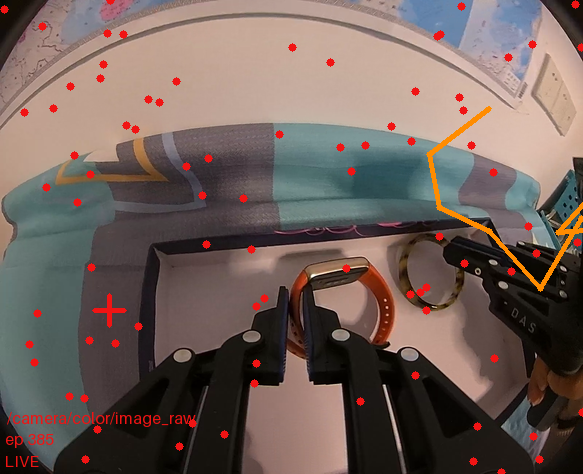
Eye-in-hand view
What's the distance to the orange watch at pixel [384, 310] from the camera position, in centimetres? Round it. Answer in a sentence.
The orange watch at pixel [384, 310] is at a depth of 13 cm.
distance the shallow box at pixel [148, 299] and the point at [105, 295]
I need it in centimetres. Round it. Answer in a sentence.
In the real scene, the shallow box at pixel [148, 299] and the point at [105, 295] are separated by 6 cm, point to point.
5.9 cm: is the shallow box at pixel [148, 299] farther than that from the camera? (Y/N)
Y
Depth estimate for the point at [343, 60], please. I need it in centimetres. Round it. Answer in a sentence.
Relative to the camera, the point at [343, 60] sits at a depth of 13 cm.
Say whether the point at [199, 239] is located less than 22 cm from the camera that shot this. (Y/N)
Y
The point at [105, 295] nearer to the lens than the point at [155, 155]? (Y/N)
Y
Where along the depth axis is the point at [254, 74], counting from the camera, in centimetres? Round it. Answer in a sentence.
In this image, the depth of the point at [254, 74] is roughly 13 cm.
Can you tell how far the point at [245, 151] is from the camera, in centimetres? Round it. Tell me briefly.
The point at [245, 151] is at a depth of 17 cm.
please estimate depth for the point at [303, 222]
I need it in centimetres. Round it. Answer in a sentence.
The distance from the camera to the point at [303, 222] is 16 cm.
